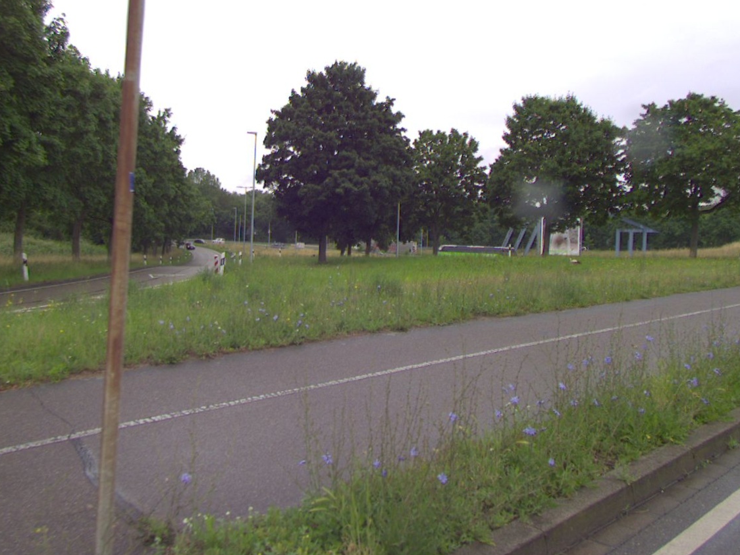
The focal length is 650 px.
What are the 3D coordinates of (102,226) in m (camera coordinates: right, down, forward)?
(-26.49, -4.80, 61.99)

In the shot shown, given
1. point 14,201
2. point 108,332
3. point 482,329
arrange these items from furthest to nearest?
point 14,201, point 482,329, point 108,332

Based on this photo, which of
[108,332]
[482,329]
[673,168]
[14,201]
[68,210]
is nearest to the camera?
[108,332]

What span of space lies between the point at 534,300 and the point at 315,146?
35.2 metres

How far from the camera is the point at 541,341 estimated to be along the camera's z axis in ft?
28.6

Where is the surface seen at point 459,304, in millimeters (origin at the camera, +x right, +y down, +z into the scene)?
(1368, 393, 10527)

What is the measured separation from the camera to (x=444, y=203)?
6691 centimetres

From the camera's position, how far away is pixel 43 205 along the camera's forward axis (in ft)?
101

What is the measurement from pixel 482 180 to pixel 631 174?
1205 cm

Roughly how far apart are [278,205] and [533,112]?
25.0 metres

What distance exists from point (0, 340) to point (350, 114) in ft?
139

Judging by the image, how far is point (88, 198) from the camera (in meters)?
36.0

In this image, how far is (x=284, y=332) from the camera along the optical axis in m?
7.85

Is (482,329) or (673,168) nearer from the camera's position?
(482,329)

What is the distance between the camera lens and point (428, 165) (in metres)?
59.6

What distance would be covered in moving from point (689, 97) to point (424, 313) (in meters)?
50.9

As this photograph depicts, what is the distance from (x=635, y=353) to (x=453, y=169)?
5546cm

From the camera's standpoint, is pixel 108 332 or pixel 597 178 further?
pixel 597 178

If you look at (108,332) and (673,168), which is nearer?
(108,332)

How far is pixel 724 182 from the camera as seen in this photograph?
161ft

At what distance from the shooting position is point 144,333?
6.81m

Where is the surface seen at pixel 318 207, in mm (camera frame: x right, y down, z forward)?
(-3704, -4752, 46005)

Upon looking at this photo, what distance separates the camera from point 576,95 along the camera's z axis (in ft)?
191
